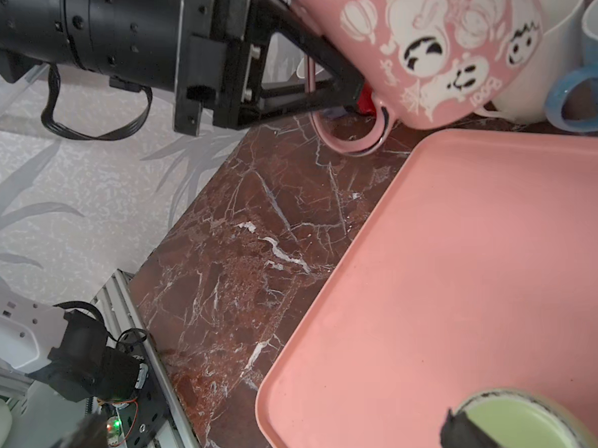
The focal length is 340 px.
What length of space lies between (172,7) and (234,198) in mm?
469

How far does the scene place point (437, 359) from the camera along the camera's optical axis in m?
0.301

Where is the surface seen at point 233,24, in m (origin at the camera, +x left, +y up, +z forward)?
(0.030, 0.084, 0.155)

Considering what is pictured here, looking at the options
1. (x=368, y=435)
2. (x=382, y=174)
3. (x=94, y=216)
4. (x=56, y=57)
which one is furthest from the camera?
(x=94, y=216)

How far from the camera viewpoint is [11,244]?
24.09 inches

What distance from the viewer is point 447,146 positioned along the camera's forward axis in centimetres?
42.4

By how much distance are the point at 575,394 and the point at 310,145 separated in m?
0.450

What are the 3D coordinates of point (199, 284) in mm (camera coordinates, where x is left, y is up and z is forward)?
(167, -95, 548)

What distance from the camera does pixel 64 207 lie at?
0.650 meters

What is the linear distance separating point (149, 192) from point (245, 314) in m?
0.428

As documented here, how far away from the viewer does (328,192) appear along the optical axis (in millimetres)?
498

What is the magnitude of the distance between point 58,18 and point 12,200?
60.7 cm

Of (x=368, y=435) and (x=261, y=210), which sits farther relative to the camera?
(x=261, y=210)

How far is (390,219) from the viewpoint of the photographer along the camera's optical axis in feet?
1.349

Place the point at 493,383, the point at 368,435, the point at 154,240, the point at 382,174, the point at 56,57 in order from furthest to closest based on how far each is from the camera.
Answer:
the point at 154,240 > the point at 382,174 > the point at 368,435 > the point at 493,383 > the point at 56,57

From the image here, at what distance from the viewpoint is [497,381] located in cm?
27.2

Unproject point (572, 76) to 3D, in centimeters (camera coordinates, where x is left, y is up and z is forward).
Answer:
(-20.7, 10.5, 28.3)

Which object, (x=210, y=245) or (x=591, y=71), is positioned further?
(x=210, y=245)

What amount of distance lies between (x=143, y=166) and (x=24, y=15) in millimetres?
600

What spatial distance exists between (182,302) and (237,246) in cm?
12.6

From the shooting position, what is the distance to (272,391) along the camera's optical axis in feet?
1.196

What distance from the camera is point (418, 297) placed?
13.46 inches
